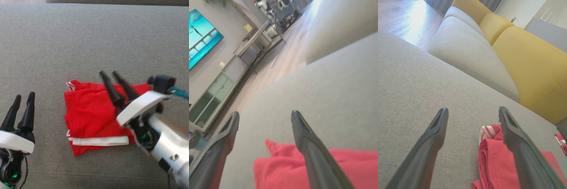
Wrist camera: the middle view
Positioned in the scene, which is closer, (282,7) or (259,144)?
(259,144)

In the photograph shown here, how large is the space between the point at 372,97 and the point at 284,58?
1.745 meters

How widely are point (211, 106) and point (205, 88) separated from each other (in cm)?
38.0

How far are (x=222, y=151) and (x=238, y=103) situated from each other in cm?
198.7

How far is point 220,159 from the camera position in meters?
0.063

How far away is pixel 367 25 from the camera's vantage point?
423 mm

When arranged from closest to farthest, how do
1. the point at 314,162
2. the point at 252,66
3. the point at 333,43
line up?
the point at 314,162 < the point at 333,43 < the point at 252,66

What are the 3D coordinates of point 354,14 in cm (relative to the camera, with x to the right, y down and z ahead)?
(22.2, -25.1, 45.4)

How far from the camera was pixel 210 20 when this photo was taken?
100.92 inches

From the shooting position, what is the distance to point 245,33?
3081mm

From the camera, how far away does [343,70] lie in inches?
10.12

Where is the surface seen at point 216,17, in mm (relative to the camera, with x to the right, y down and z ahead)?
(-1416, -1638, 2670)

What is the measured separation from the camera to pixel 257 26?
10.874 ft

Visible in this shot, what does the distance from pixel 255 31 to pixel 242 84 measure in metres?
1.306

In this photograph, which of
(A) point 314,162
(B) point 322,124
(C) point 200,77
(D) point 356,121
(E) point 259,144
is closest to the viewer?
(A) point 314,162

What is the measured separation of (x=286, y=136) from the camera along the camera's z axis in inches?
9.27

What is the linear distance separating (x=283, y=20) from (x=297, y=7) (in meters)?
0.366

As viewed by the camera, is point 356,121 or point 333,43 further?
point 333,43

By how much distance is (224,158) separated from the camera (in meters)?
0.068

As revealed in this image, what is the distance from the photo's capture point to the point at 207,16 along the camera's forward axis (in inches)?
100.03

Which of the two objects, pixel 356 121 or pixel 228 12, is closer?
pixel 356 121

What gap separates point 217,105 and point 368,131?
7.749ft

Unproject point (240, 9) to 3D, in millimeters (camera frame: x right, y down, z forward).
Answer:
(-1005, -1982, 3000)
